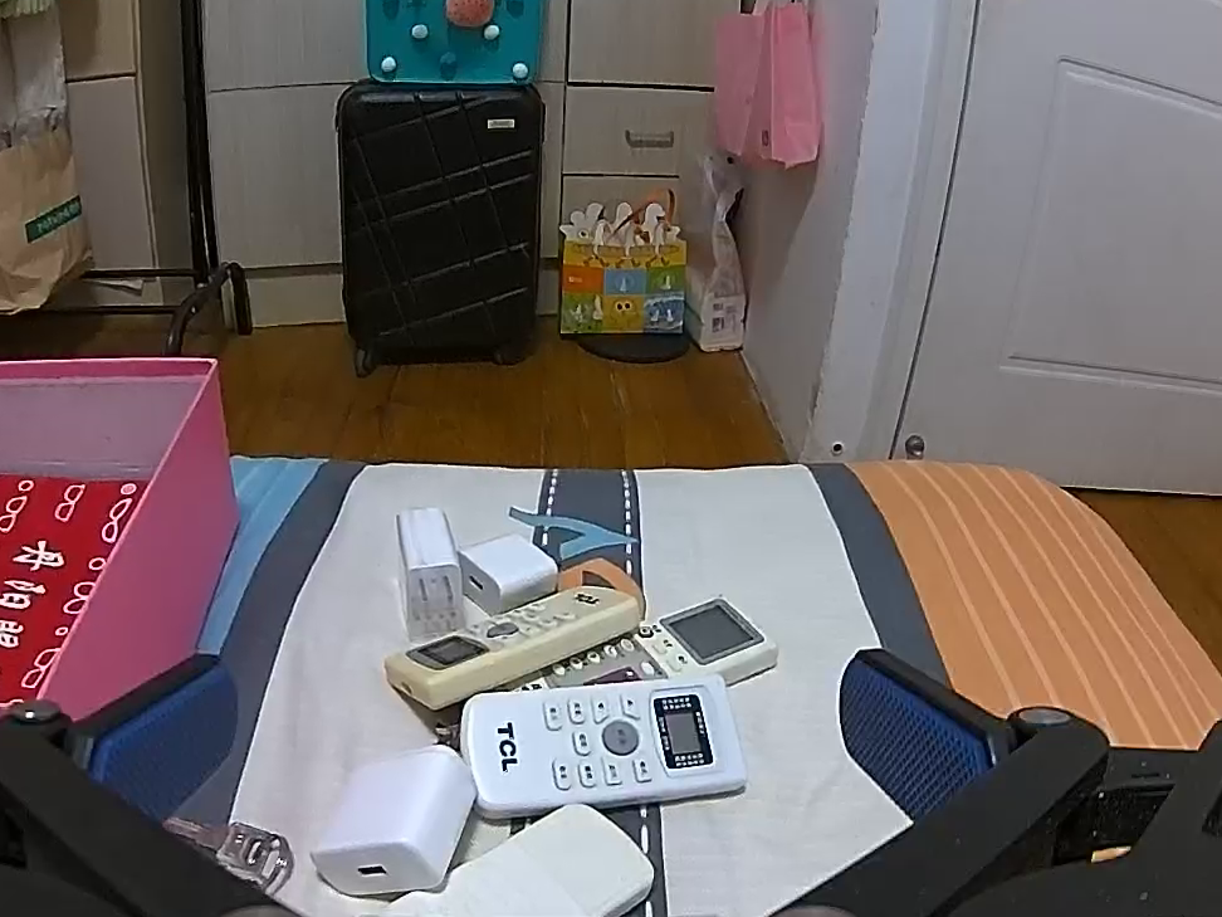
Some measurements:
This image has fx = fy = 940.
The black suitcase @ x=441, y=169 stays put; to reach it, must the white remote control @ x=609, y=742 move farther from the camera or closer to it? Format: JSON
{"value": "farther"}
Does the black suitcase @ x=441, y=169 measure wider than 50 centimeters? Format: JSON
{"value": false}
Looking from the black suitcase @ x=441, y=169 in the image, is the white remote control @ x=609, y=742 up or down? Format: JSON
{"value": "down"}
